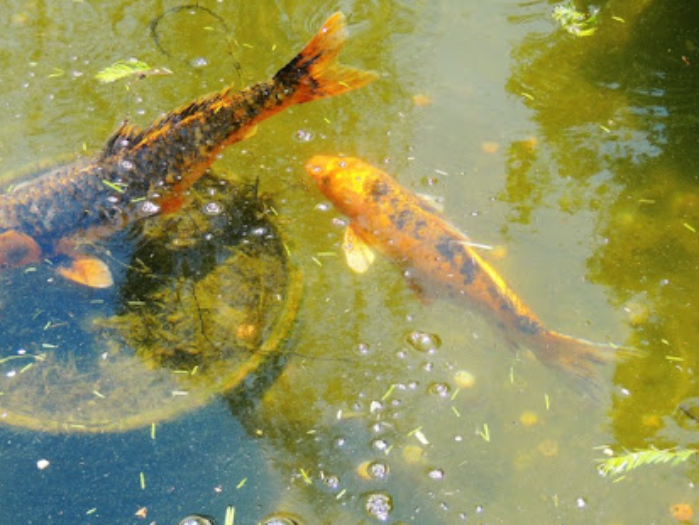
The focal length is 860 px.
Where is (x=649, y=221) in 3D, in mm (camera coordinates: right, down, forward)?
(1716, -234, 5007)

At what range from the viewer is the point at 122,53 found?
5.58 meters

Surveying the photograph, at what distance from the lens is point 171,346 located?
4073 millimetres

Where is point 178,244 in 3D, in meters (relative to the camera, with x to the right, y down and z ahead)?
(-0.90, -0.09, 4.50)

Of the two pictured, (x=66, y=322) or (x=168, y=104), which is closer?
(x=66, y=322)

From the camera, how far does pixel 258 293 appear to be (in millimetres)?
4268

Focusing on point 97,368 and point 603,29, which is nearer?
point 97,368

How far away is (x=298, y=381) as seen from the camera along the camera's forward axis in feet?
13.6

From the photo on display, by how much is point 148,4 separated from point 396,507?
3.89 m

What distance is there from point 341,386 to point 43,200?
5.92ft

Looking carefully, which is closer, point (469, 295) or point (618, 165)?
point (469, 295)

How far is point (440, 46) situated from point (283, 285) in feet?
7.79

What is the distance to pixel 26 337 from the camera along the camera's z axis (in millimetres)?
4077

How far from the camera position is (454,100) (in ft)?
18.1

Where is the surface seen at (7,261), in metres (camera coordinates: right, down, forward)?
(-1.73, 0.00, 4.28)

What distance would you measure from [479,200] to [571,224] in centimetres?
53

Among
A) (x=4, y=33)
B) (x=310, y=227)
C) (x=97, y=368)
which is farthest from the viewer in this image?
(x=4, y=33)

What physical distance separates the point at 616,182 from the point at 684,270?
70 cm

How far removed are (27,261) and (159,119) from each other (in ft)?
3.40

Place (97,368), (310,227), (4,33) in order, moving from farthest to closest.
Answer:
(4,33)
(310,227)
(97,368)

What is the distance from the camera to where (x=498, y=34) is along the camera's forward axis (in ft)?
19.4

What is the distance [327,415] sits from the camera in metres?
4.05

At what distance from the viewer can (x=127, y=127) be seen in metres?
4.69
